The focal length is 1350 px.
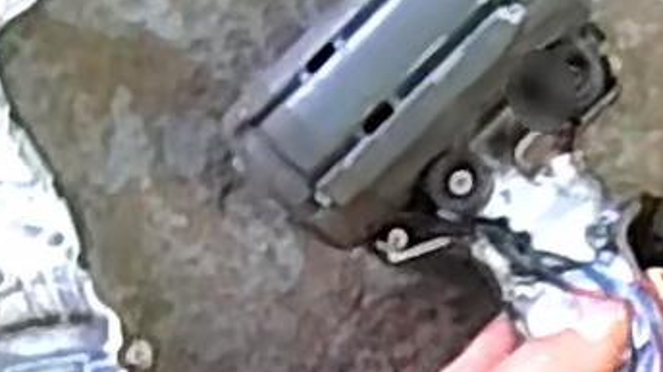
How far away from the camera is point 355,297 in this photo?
0.481 metres

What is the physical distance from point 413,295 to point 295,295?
0.042 meters

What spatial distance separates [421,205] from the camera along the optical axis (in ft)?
1.393

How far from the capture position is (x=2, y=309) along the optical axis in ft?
1.529

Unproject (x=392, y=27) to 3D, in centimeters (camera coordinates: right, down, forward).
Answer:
(1.8, -4.7, 40.0)

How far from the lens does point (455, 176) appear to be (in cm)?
41.6

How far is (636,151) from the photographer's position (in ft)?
1.527

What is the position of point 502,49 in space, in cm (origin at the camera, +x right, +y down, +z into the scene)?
(5.1, -4.1, 39.9)

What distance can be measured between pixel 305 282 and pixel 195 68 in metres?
0.084

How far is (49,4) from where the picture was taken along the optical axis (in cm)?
47.5

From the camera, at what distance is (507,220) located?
0.434 m

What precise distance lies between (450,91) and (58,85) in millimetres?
153

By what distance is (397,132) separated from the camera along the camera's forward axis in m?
0.402

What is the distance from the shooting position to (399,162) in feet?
1.339

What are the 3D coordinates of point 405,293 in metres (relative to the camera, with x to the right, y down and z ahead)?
(0.027, 0.039, 0.479)

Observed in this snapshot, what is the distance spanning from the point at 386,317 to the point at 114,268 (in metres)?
0.098

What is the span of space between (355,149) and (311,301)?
0.096m
